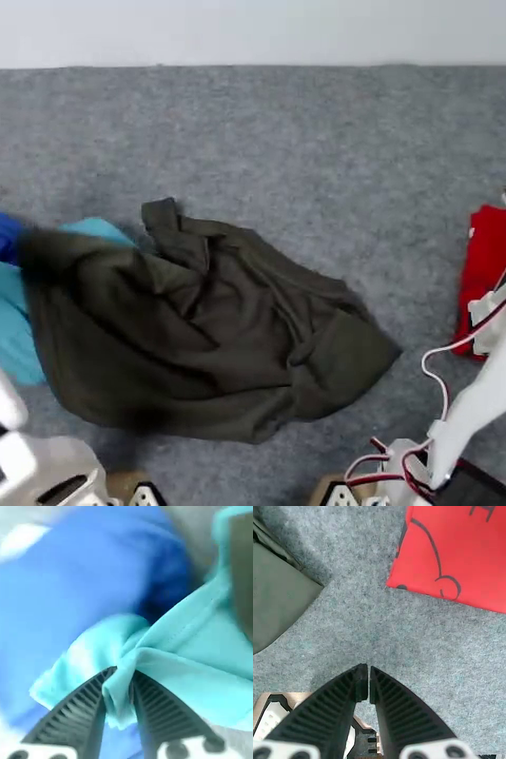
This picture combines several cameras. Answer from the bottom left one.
(1) Not the pixel distance, the real one: how far is the blue shirt near (62,600) from the surface at (89,683) in millimeters?
Solution: 102 mm
(2) What is the direct line distance between the surface at (68,611) and the surface at (160,739) in millimeters?
Solution: 141 mm
(3) How far is the surface at (57,717) away from the surface at (110,747) in millimeters?
Solution: 167 mm
(4) Determine whether the blue shirt near (62,600) is located at a distance greater than 400 mm from the camera. Yes or no?
Solution: no
